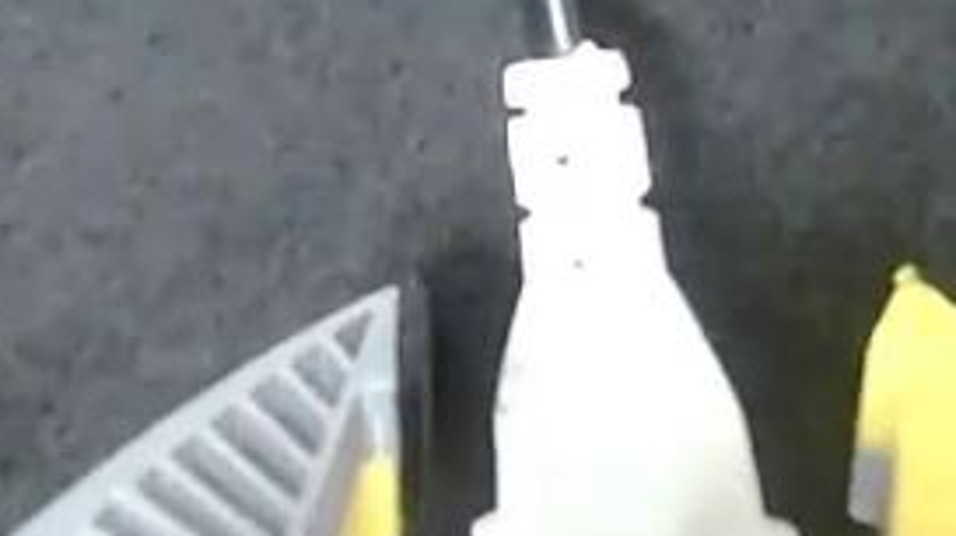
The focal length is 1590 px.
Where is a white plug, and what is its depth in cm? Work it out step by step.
Location: (632, 523)
Endpoints: (498, 479), (732, 394)
Span in the image = sqrt((732 - 498)^2 + (479 - 394)^2) = 249 px
True span: about 1.7 cm
Depth = focal length * true span / span in the image = 1590 * 1.7 / 249 = 10.9 cm
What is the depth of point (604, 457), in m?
0.106
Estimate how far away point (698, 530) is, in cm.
10.4
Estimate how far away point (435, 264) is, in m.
0.120
